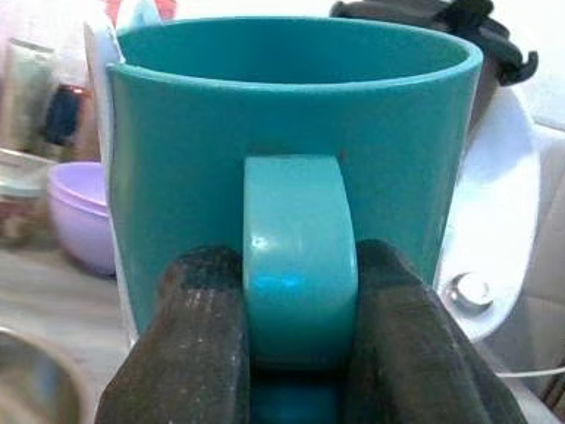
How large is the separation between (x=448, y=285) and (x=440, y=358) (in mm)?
477

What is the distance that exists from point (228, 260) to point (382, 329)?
0.98 inches

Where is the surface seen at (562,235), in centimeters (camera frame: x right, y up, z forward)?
(38.7, -3.4, 85.4)

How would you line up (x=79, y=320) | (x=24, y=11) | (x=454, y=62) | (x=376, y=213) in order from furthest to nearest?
(x=24, y=11) → (x=79, y=320) → (x=454, y=62) → (x=376, y=213)

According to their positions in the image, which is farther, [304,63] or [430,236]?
[304,63]

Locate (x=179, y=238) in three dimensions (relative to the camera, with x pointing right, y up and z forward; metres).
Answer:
(-0.019, -0.005, 0.106)

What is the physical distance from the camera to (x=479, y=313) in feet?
1.681

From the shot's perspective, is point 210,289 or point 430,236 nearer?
point 210,289

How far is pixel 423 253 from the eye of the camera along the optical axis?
121mm

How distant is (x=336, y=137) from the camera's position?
0.307 feet

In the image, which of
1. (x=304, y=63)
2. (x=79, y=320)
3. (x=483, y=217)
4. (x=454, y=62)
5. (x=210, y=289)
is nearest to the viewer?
(x=210, y=289)

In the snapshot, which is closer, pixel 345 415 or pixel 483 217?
pixel 345 415

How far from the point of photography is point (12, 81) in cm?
69.1

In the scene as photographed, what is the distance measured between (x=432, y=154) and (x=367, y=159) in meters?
0.016

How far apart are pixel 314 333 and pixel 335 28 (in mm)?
104

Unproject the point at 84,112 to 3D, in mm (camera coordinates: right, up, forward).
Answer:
(-201, 101, 597)

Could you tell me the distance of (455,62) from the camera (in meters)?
0.128

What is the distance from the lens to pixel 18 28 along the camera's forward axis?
0.724 meters

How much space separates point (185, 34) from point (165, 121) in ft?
0.215

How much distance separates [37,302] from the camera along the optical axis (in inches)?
16.95

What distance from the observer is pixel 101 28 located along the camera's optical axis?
115 mm

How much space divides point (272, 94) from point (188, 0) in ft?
2.290

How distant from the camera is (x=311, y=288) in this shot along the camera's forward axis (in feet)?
0.243
